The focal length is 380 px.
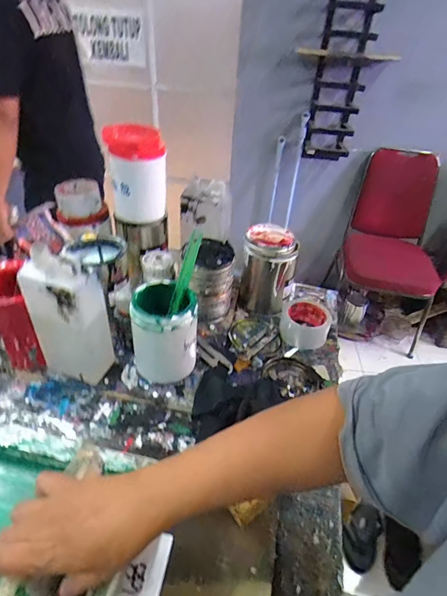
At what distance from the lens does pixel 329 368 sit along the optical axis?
690mm

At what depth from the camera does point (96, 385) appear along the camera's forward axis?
24.25 inches

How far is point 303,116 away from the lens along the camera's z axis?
169.4cm

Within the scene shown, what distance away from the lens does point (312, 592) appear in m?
0.426

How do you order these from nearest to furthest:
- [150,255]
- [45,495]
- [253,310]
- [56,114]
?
[45,495] → [150,255] → [253,310] → [56,114]

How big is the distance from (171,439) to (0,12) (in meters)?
1.201

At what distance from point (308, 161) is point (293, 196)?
1.137ft

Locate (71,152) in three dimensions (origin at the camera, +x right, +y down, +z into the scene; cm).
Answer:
(-53.7, -51.3, 133.6)

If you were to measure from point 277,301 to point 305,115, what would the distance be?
1229 millimetres

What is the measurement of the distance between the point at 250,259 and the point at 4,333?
1.433ft

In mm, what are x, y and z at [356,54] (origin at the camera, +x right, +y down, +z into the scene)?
(618, -1127, 1758)

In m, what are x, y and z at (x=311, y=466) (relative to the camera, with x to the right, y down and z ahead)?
(0.081, 0.154, 0.348)

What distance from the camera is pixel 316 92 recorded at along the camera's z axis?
6.095ft

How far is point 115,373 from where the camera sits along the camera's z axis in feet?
2.077

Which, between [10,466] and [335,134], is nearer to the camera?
[10,466]

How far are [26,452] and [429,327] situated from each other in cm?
218.6

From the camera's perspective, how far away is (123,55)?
184.0 cm

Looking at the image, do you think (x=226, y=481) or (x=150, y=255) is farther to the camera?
(x=150, y=255)

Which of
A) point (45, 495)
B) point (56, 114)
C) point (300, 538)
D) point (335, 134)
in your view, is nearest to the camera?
point (45, 495)

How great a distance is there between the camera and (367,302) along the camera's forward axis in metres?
2.022

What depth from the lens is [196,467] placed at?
34.5 cm

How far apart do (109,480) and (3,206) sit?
1154 millimetres

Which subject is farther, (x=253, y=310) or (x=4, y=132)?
(x=4, y=132)
